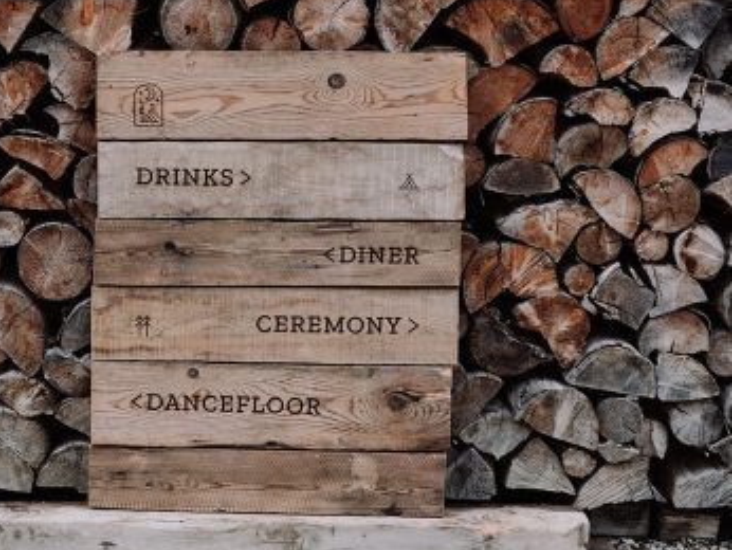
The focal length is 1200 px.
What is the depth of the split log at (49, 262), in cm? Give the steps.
Edge pixels: (54, 222), (54, 303)
Actual size ≈ 20.8 cm
Size in the image = 303 - 222 = 81 px
Distance from the camera = focal length * actual size / size in the image = 1200 * 20.8 / 81 = 308.1 cm
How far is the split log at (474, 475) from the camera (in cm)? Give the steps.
Edge pixels: (470, 447), (470, 503)
Actual size ≈ 14.8 cm
Size in the image = 503 - 447 = 56 px
Distance from the camera = focal length * actual size / size in the image = 1200 * 14.8 / 56 = 317.1 cm
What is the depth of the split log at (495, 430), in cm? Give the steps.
Edge pixels: (466, 445), (506, 407)
Actual size ≈ 14.6 cm
Size in the image = sqrt((506 - 466)^2 + (445 - 407)^2) = 55 px
Distance from the camera = focal length * actual size / size in the image = 1200 * 14.6 / 55 = 318.5 cm
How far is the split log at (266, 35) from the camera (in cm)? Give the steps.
Edge pixels: (240, 39), (300, 39)
Actual size ≈ 15.1 cm
Size in the image = 300 - 240 = 60 px
Distance from the camera = focal length * actual size / size in the image = 1200 * 15.1 / 60 = 302.0 cm
